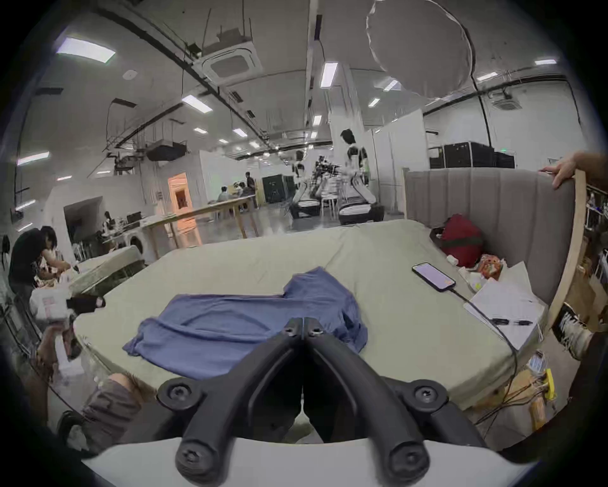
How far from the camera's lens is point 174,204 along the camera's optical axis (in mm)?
6493

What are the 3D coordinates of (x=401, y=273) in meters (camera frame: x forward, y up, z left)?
(0.552, -0.103, -0.333)

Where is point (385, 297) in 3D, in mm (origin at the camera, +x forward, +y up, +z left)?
(459, -152, -229)

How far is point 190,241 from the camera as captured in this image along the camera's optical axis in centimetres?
402.8

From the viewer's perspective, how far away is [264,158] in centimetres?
775.2

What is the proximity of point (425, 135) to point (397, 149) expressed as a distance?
780mm

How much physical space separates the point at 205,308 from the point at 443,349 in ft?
2.14

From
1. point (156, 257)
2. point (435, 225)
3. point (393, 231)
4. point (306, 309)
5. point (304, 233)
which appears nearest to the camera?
point (306, 309)

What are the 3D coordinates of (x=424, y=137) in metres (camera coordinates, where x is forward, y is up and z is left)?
(1.924, 1.537, -1.743)

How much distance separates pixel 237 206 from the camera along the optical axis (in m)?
2.03

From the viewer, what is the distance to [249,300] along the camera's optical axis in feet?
1.71

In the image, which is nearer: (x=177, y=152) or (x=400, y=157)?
(x=400, y=157)

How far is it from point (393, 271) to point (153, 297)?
99.9 cm

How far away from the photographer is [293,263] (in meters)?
0.77

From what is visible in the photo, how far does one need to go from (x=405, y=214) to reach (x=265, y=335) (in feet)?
4.08

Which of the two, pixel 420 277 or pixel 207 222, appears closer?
pixel 420 277

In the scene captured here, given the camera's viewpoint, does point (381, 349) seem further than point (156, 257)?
No

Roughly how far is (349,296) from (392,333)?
0.522 ft

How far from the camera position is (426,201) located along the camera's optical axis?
0.87m

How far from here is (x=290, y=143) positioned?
26.193 feet

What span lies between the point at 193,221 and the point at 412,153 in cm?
796.3

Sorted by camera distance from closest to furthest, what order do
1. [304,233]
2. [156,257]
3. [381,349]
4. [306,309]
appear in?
[381,349] < [306,309] < [304,233] < [156,257]

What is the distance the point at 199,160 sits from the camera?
5955 millimetres
